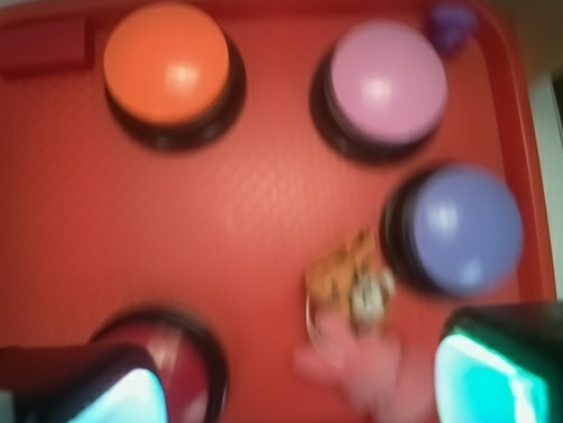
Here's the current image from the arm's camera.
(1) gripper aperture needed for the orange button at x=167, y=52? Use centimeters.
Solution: About 6.8 cm
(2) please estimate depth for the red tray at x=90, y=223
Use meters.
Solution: About 0.212 m
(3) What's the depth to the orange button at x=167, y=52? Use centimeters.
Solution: About 19.7 cm
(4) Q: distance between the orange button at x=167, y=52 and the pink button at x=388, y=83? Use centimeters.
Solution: About 12.3 cm
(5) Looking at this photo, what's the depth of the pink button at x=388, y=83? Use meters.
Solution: About 0.207 m
